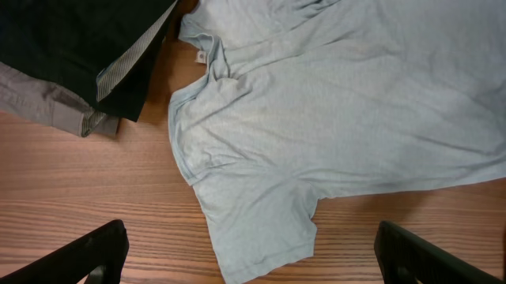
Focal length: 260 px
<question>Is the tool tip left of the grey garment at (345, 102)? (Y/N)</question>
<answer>Y.</answer>
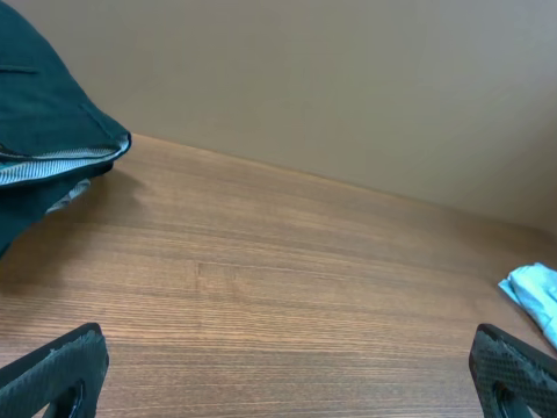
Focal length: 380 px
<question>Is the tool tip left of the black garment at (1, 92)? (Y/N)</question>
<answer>N.</answer>
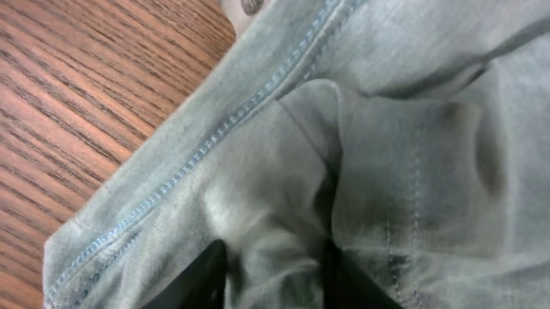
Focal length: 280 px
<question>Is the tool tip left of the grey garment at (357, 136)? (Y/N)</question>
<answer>Y.</answer>
